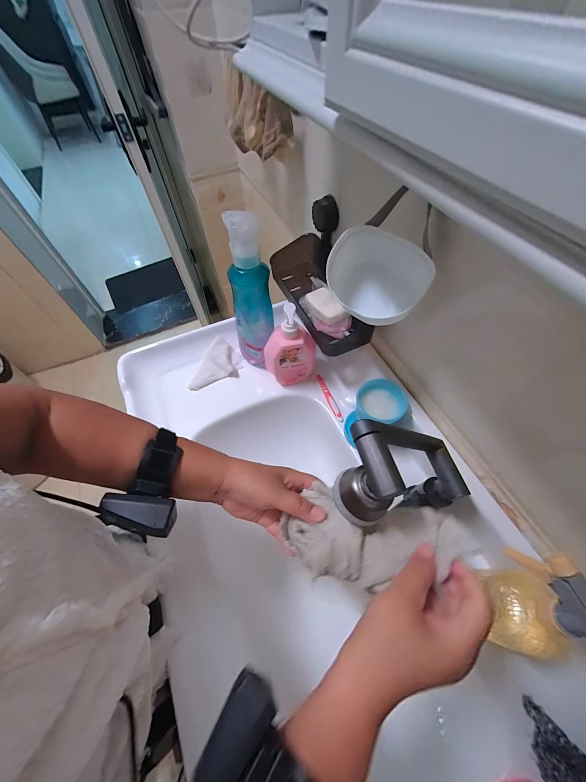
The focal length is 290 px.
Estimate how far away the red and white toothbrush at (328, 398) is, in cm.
57.8
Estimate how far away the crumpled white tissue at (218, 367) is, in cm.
61.7
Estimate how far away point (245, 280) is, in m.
0.480
